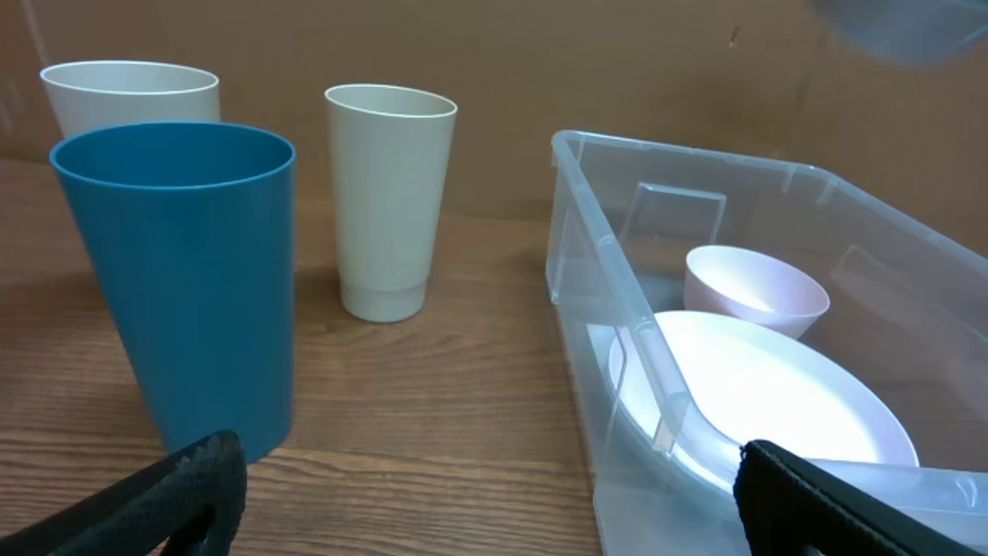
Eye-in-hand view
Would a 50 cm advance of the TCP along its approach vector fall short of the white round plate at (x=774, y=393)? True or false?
False.

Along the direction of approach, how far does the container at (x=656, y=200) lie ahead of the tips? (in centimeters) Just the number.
40.6

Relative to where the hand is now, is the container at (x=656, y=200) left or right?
right

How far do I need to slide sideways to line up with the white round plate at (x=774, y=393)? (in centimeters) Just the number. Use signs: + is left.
-19.6

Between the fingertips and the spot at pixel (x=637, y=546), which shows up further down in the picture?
The spot at pixel (x=637, y=546).

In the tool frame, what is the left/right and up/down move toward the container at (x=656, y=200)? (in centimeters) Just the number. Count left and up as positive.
(-15.8, -7.4)

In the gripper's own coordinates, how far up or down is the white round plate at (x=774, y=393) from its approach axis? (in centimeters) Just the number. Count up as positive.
-15.4

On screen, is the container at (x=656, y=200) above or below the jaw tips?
Above.

